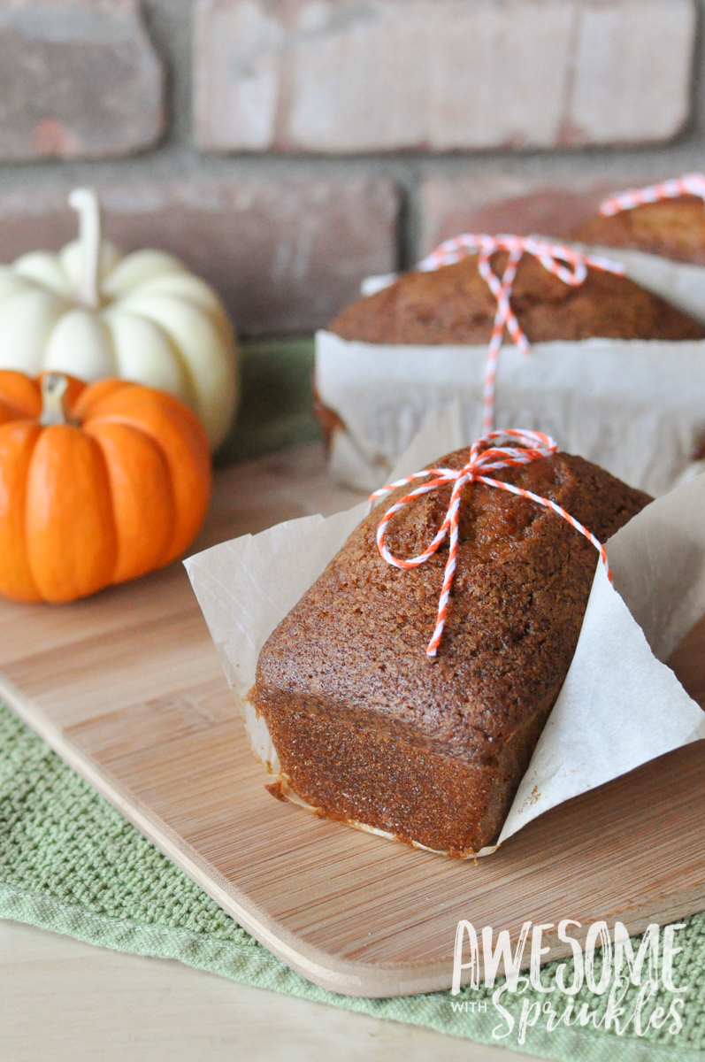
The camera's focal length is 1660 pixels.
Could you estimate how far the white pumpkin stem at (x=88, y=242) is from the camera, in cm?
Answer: 61.5
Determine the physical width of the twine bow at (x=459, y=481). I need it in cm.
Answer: 5.6
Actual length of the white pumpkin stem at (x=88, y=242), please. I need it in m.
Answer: 0.045
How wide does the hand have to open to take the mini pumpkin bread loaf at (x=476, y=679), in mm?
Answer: 69
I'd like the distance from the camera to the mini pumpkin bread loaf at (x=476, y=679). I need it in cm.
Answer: 41.2
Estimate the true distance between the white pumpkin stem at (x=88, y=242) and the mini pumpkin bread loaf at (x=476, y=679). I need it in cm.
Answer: 27.9
